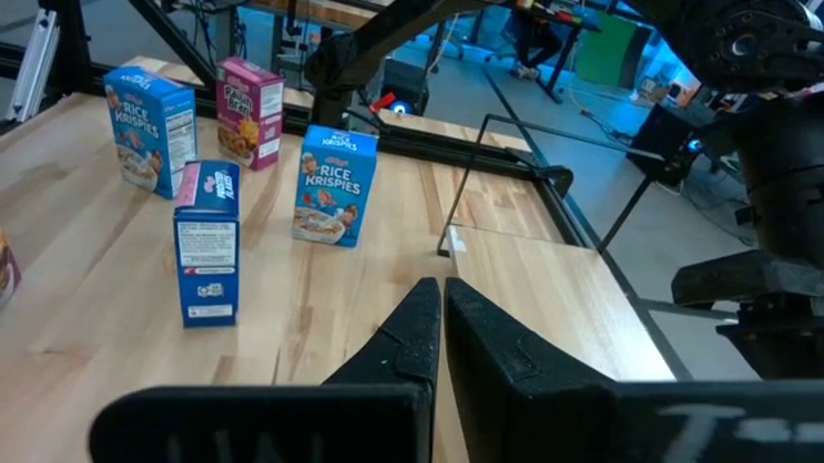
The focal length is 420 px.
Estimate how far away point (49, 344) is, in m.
0.308
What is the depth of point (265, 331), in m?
0.363
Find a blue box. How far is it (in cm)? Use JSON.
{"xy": [149, 100], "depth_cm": 40.1}
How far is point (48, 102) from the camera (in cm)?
56.0
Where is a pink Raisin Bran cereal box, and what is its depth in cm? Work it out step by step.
Position in the image: (250, 88)
Edges: (249, 63), (249, 167)
Span in the image = 167 - 63 = 104 px
Actual span ≈ 12.9 cm
Depth = focal length · actual span / span in the image = 420 · 12.9 / 104 = 52.1 cm
